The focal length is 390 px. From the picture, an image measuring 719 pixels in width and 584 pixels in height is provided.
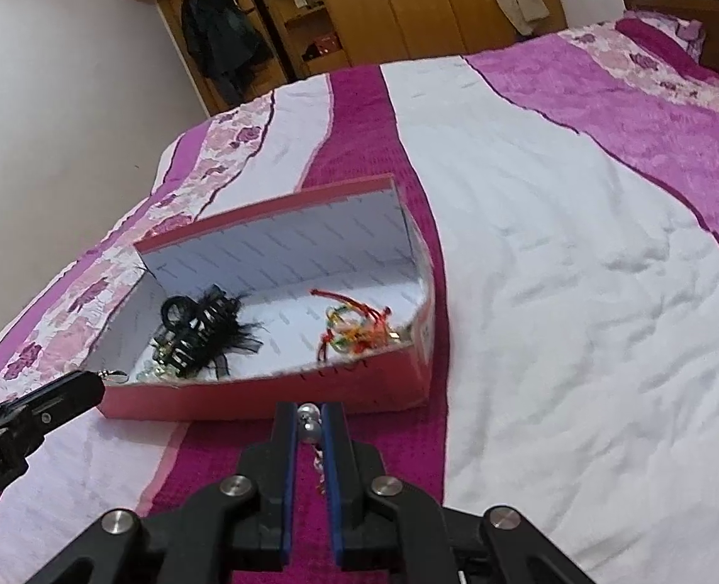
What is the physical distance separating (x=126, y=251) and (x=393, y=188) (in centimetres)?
56.1

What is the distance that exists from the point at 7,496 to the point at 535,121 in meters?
0.895

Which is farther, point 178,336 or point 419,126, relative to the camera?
point 419,126

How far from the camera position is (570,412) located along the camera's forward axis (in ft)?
0.576

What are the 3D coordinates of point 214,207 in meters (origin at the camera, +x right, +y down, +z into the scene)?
(-0.260, -0.157, 0.659)

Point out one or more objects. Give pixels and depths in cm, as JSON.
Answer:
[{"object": "silver bead earring", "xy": [309, 427], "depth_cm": 11.4}]

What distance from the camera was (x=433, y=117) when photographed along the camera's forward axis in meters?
0.779

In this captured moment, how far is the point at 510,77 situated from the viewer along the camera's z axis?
0.891 metres

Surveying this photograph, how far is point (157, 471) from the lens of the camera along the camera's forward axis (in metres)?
0.214

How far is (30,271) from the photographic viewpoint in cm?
132.5

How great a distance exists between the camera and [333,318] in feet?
0.975

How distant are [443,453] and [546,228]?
0.225 m

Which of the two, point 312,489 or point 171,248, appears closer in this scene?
point 312,489

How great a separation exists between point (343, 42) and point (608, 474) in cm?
271.8

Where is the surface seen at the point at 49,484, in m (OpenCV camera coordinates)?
(-0.252, 0.159, 0.212)

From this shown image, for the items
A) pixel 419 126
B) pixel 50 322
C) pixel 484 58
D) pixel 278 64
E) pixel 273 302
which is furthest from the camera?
pixel 278 64

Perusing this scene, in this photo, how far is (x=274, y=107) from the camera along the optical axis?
1.161 m

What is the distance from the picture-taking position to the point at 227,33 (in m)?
2.342
